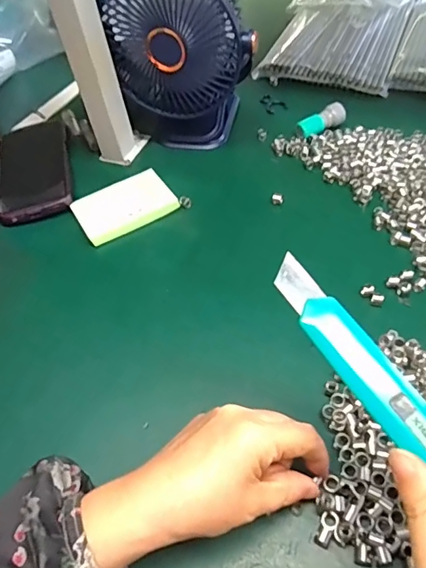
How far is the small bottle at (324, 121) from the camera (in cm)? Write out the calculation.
Edge pixels: (300, 133), (345, 108)
Physical size ≈ 6.1 cm
Apparent size = √((345 − 300)² + (133 − 108)²) = 51 px
Focal length ≈ 470 px
Distance = focal length × physical size ÷ apparent size = 470 × 6.1 ÷ 51 = 56.2 cm
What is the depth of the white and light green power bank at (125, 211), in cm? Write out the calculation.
Edge pixels: (80, 226), (169, 187)
Physical size ≈ 10.0 cm
Apparent size = √((169 − 80)² + (226 − 187)²) = 97 px
Distance = focal length × physical size ÷ apparent size = 470 × 10.0 ÷ 97 = 48.5 cm
